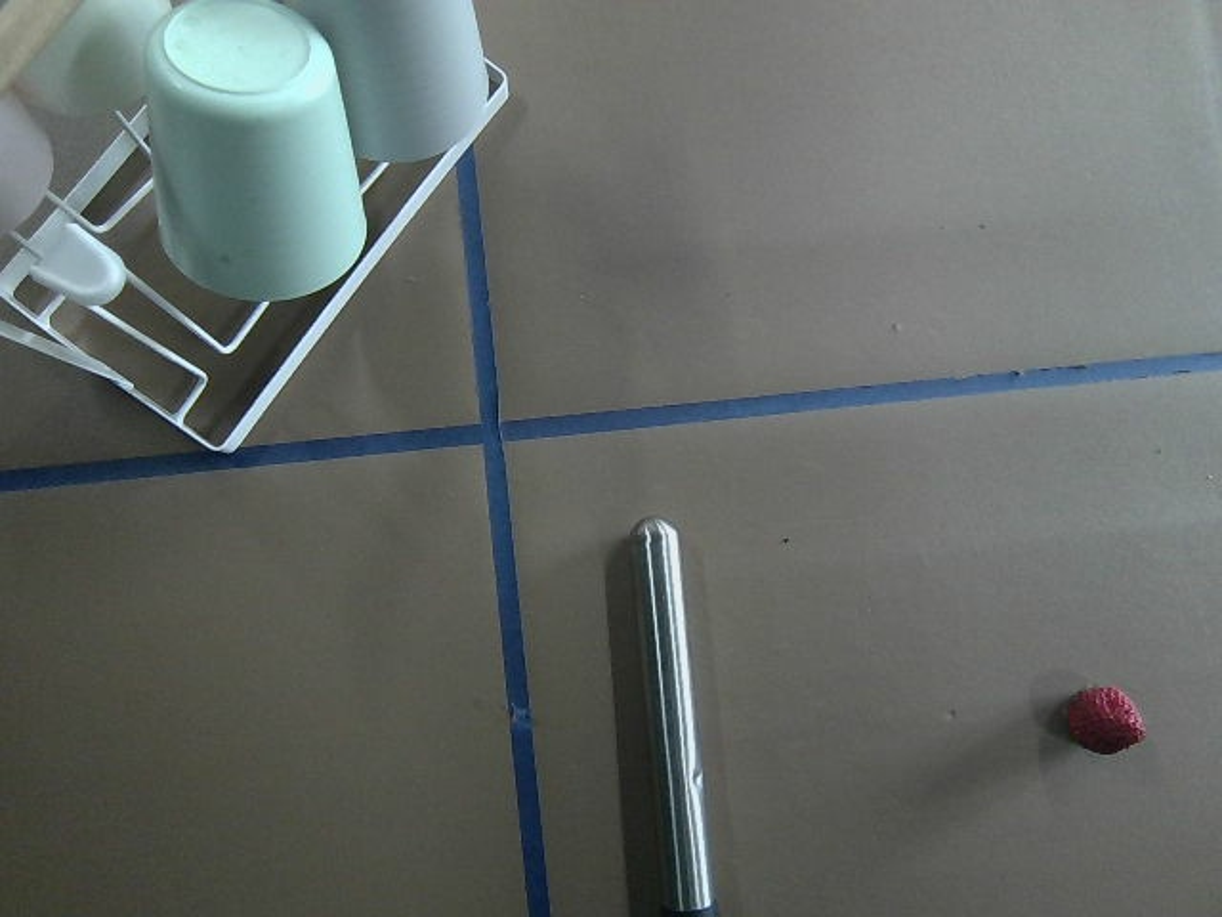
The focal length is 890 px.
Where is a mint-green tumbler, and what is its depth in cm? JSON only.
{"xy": [260, 214], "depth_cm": 30.3}
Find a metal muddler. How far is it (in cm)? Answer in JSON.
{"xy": [655, 539], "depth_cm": 40.9}
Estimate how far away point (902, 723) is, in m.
0.42
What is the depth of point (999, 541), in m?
0.44
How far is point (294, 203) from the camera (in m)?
0.30
